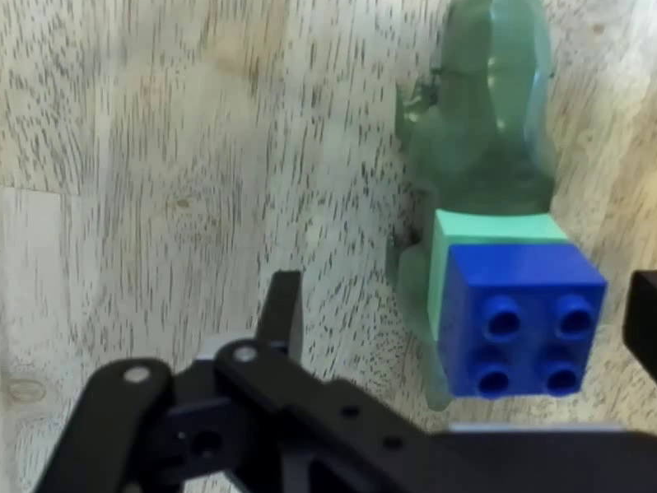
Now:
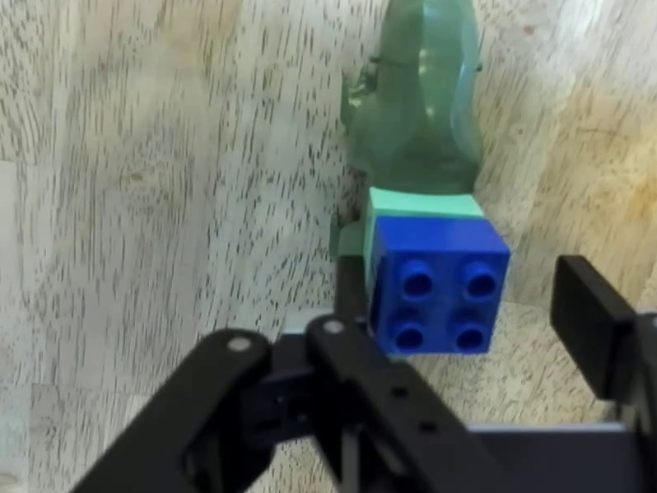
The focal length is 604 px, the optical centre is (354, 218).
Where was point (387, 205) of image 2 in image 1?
[458, 230]
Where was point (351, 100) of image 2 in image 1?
[407, 114]
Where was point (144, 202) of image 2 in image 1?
[191, 230]
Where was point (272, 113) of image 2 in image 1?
[323, 131]
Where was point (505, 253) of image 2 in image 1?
[600, 284]
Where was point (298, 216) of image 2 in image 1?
[352, 238]
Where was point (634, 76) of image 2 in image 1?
out of view
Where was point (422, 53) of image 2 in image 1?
[491, 61]
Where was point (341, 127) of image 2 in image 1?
[395, 142]
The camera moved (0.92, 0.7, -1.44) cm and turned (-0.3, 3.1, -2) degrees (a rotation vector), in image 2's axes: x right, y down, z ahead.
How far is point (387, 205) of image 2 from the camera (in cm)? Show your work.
Match in image 1: (458, 230)
Lens distortion: small
Without the rotation = (458, 230) rotated by (0.3, -3.1, 2) degrees = (424, 230)
Shift in x = 424 - 387 = 37 px
Pixels from centre = 424 - 354 = 70 px
Depth = (focal length * move right - pixels from centre * move ahead) / shift = (604 * 0.92 - 70 * (-1.44)) / 37 = (555.68 - (-100.8)) / 37 = 656.48 / 37 = 17.7 cm
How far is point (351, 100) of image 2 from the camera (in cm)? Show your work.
Match in image 1: (407, 114)
Lens distortion: small
Without the rotation = (407, 114) rotated by (0.3, -3.1, 2) degrees = (378, 112)
Shift in x = 378 - 351 = 27 px
Pixels from centre = 378 - 354 = 24 px
Depth = (focal length * move right - pixels from centre * move ahead) / shift = (604 * 0.92 - 24 * (-1.44)) / 27 = (555.68 - (-34.56)) / 27 = 590.24 / 27 = 21.9 cm
